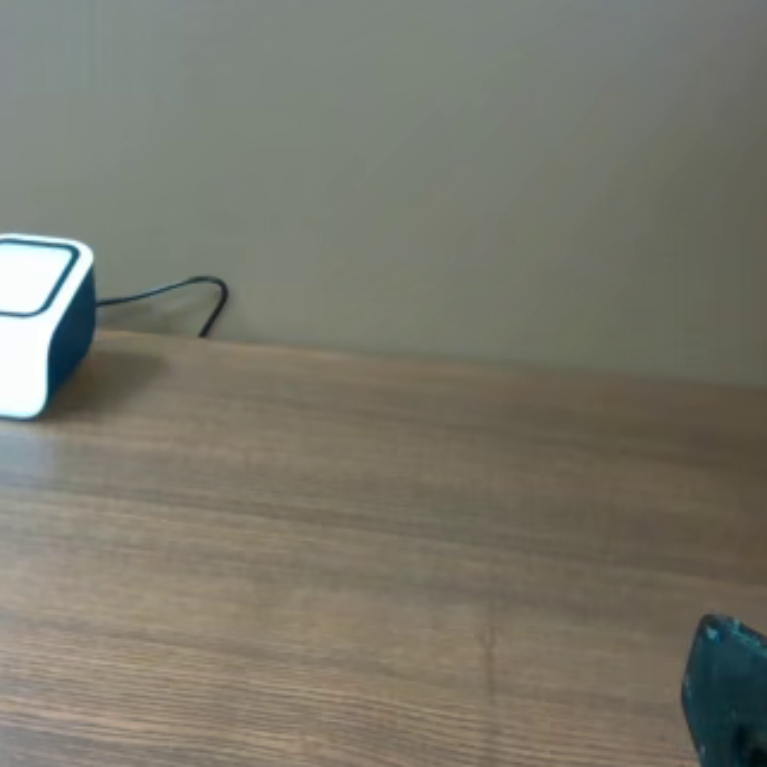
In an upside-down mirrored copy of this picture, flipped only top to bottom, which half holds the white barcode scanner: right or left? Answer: left
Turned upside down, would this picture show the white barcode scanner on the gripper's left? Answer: no
